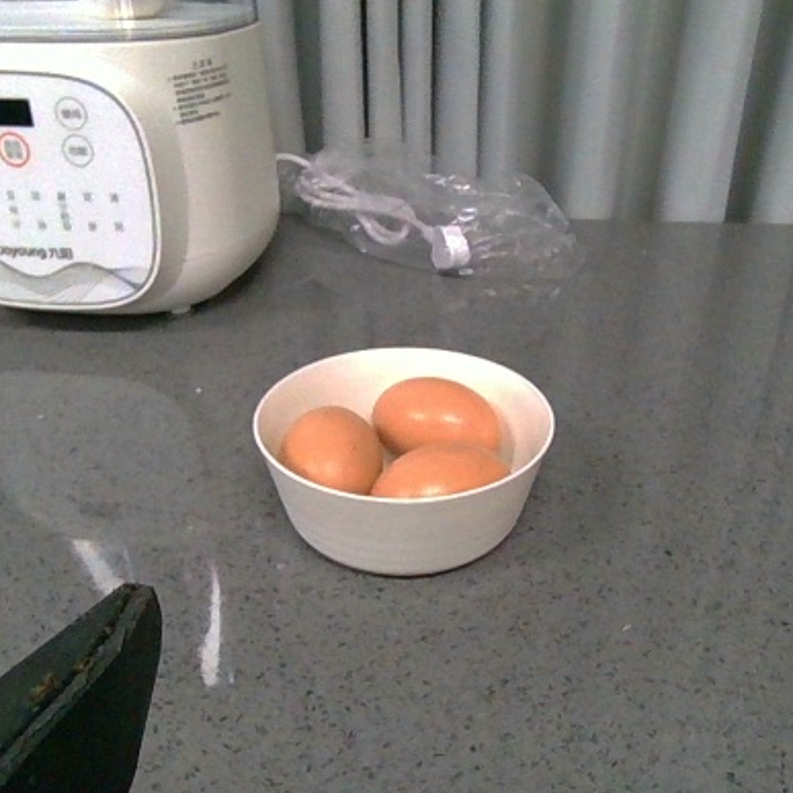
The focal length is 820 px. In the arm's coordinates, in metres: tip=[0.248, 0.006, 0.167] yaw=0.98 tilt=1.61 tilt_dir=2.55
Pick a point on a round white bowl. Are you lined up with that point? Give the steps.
Round white bowl: pixel (404, 525)
Going straight down, the gripper lands: below the picture
Offset right in the picture ≈ -0.012 m
Offset up in the picture ≈ 0.157 m
Picture right, in the arm's axes = (cos(yaw), sin(yaw)) = (cos(0.98), sin(0.98)) = (0.557, 0.830)
Picture up, in the arm's axes = (-sin(yaw), cos(yaw)) = (-0.830, 0.557)
Move = offset right · picture right + offset up · picture up = -0.012 · (0.557, 0.830) + 0.157 · (-0.830, 0.557) = (-0.137, 0.077) m
New position = tip + move = (0.248, 0.006) + (-0.137, 0.077) = (0.111, 0.083) m
Distance to move = √((-0.137)² + 0.077²) = 0.157 m
Lined up (within 0.02 m)? 0.157 ≥ 0.02, so no
